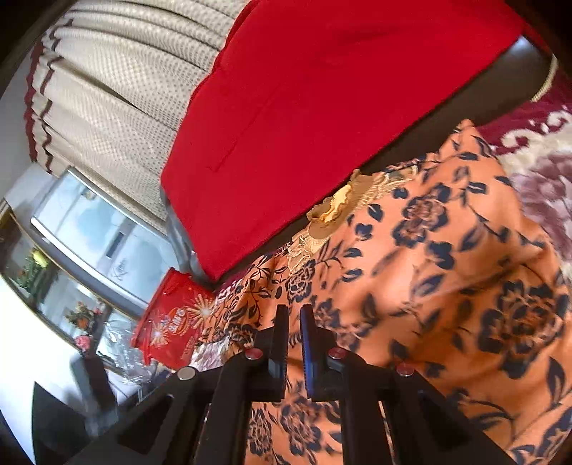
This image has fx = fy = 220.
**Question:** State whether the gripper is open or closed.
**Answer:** Open, with a narrow gap

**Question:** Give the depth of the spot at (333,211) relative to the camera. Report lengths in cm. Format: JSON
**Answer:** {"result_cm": 33.9}

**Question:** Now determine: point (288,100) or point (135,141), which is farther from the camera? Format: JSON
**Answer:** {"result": "point (135,141)"}

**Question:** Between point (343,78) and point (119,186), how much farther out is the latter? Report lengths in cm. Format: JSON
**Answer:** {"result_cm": 79.8}

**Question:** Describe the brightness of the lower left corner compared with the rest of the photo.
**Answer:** Overexposed white area beside a dark, blurry shape

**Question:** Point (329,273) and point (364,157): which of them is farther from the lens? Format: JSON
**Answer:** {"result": "point (364,157)"}

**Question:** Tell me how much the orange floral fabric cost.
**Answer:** Can't tell from the photo

